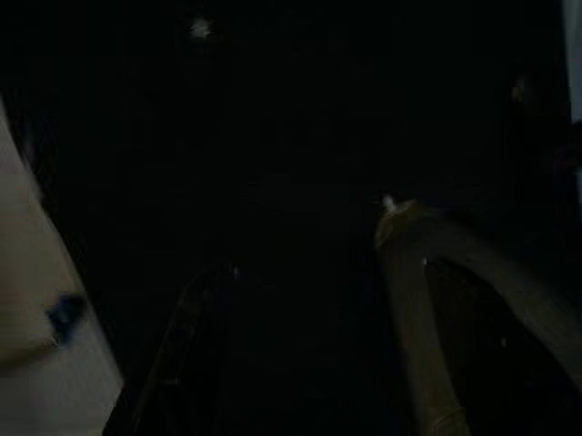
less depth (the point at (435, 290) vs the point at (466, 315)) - The point at (466, 315)
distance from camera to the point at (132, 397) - 64mm
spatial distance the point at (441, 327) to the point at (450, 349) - 9mm
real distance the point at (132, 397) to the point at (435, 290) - 80mm
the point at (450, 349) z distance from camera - 93mm
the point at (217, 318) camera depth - 86mm
